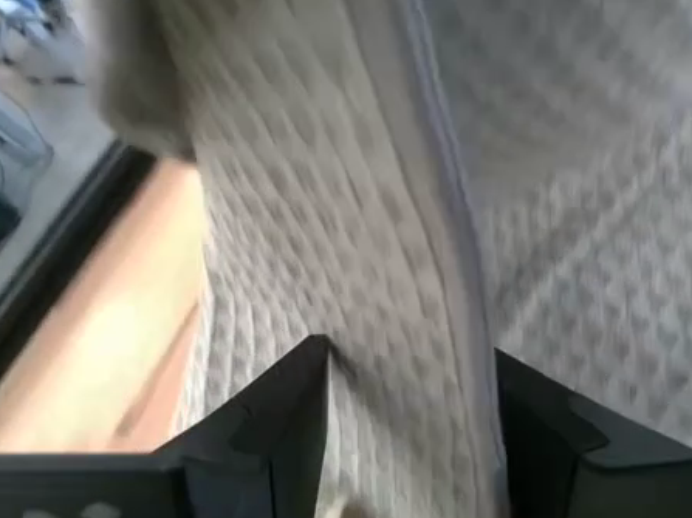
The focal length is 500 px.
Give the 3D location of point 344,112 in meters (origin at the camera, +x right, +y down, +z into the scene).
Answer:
(0.000, -0.023, 0.078)

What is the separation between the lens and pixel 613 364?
12.7cm

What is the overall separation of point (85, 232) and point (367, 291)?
8.89 inches

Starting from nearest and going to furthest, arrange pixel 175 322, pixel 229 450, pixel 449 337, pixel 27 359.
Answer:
pixel 229 450 → pixel 449 337 → pixel 175 322 → pixel 27 359

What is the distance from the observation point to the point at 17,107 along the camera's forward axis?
298.0 centimetres

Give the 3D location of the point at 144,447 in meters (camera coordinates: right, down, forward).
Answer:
(-0.074, 0.070, 0.181)

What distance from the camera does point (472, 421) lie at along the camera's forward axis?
8.5cm

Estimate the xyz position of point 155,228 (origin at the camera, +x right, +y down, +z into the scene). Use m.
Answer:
(-0.096, -0.016, 0.251)

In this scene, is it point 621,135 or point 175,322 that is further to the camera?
point 175,322

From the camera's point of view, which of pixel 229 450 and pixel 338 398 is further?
pixel 338 398

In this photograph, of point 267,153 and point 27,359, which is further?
point 27,359

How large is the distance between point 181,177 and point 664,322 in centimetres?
22.5

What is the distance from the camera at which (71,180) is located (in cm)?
221.4

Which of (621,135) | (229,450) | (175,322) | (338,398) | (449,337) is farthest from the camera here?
(175,322)

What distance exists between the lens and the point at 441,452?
91 mm

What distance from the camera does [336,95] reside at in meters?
0.077

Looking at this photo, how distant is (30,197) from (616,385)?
270.7 cm

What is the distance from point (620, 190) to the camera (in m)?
0.146

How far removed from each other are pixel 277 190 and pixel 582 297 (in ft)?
0.294

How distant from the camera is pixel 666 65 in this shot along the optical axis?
146mm

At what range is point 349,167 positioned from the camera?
3.26 inches

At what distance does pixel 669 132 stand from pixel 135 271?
221 mm

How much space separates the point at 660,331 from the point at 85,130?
2725 mm
